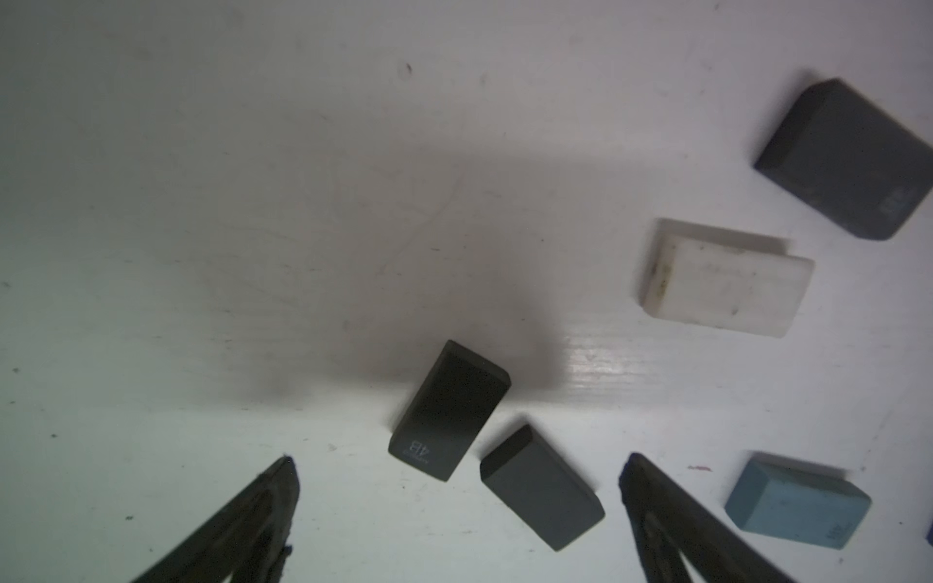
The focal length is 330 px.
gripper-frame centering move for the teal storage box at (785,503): 12.1 centimetres to the right and 3.5 centimetres down.
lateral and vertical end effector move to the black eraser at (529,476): 2.5 centimetres to the right and 2.4 centimetres down.
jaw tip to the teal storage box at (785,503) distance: 12.7 centimetres.
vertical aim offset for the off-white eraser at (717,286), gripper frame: 4.3 centimetres up.
